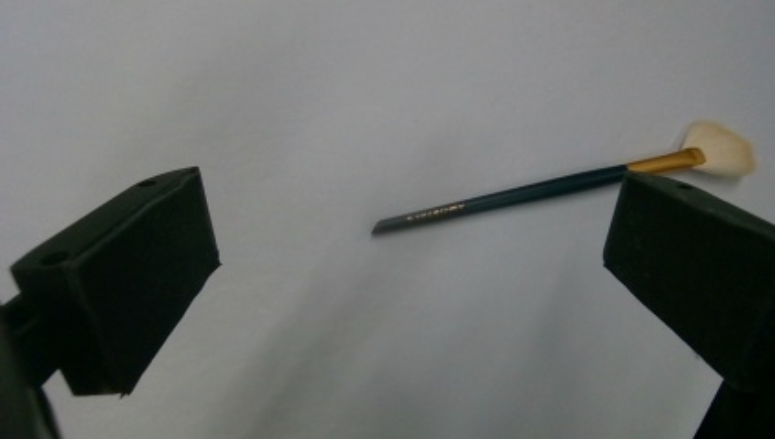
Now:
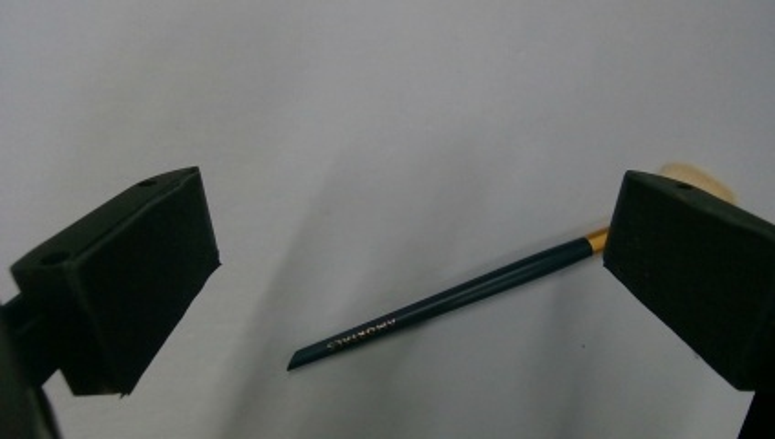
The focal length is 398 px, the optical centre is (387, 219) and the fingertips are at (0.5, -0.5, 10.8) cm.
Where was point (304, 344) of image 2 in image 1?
[387, 216]
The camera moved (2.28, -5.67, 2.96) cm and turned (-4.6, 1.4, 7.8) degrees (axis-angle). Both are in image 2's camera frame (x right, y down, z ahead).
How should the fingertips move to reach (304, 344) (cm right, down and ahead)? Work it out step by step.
Match in image 1: (387, 216)
Lens distortion: small
With the camera's turn undone = (387, 216) rotated by (4.6, -1.4, -7.8) degrees = (375, 185)
Shift in y = 185 - 344 = -159 px
Pixels from centre = 185 - 219 = -34 px
Depth = (focal length × move down - pixels from centre × move ahead) / shift = (398 × (-5.67) - (-34) × 2.96) / (-159) = (-2256.66 - (-100.64)) / (-159) = -2156.02 / (-159) = 13.6 cm
Right of the camera = (x - centre x) × depth / focal length = (304 - 387) × 13.6 / 398 = -2.8 cm
Down from the camera = (y - centre y) × depth / focal length = (344 - 219) × 13.6 / 398 = 4.3 cm
From the fingertips = (right, down, depth) - fingertips = (-2.8, 4.3, 13.6) - (0.5, -0.5, 10.8) = (-3.3, 4.8, 2.8) cm
Is that point where the fingertips would close? no
